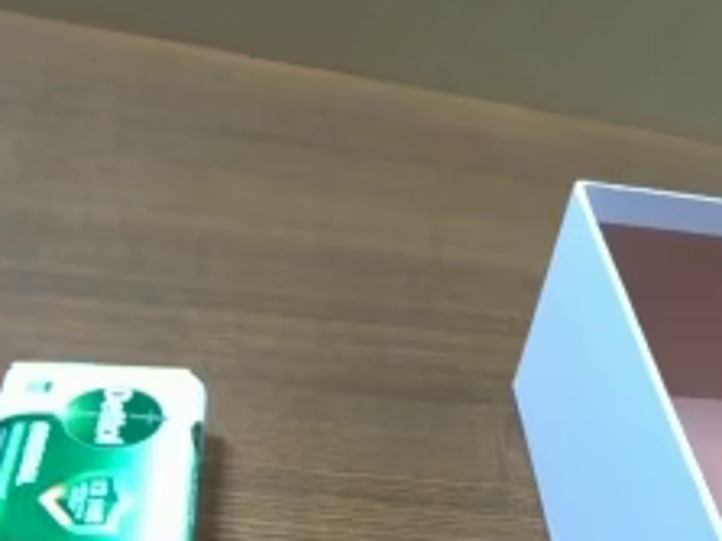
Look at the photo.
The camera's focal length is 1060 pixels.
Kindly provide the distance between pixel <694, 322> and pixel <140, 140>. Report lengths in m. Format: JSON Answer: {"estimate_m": 0.273}
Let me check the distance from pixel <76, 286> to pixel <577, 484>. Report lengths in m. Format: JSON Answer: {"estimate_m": 0.204}
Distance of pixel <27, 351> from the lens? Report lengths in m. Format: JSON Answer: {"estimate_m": 0.382}
